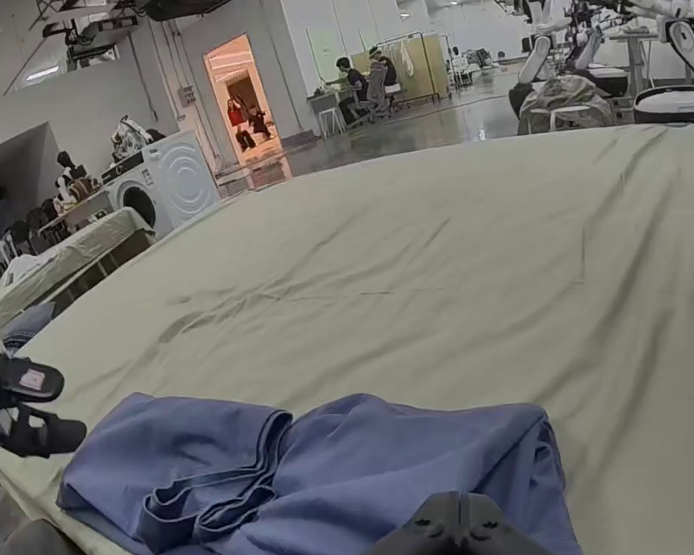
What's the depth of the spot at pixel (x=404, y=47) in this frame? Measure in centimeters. 719.2 cm
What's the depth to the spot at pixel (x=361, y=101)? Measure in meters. 7.085 m
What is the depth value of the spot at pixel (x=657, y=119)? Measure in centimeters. 185.1 cm
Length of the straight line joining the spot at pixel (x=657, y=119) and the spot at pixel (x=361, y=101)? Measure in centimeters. 584.8 cm
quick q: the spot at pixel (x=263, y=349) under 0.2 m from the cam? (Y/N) N
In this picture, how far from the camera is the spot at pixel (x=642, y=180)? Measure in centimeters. 52.0 cm
